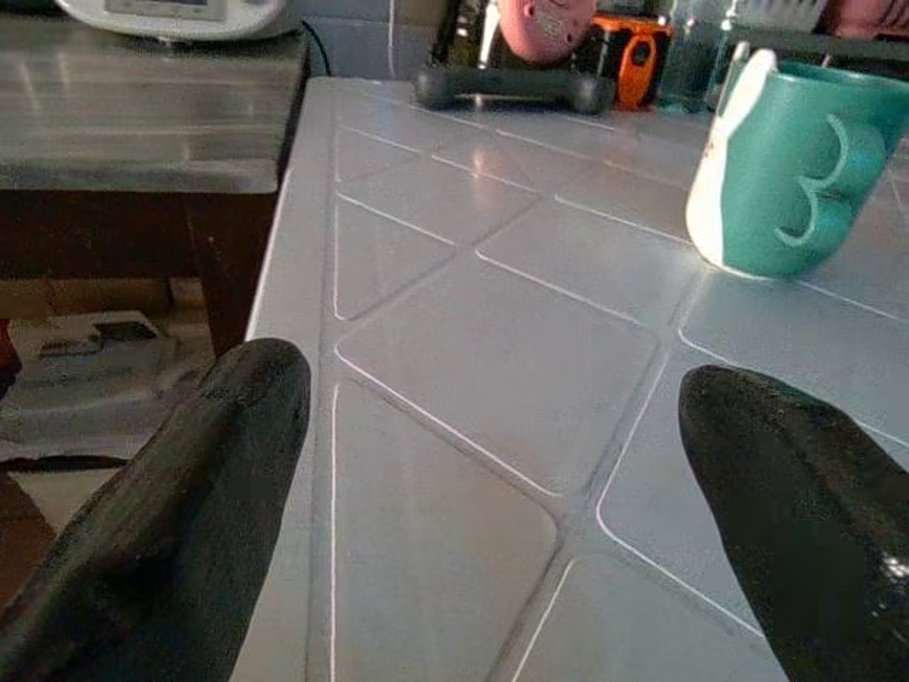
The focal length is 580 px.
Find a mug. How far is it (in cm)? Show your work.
Pixel: (790, 164)
Opposite edges: (707, 140), (869, 193)
Size in the image = √((869 − 707)² + (193 − 140)²) = 170 px
Physical size ≈ 7.5 cm
Depth = focal length × physical size ÷ size in the image = 580 × 7.5 ÷ 170 = 25.6 cm
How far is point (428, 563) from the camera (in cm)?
13.9
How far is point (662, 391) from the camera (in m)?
0.206
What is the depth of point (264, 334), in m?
0.211
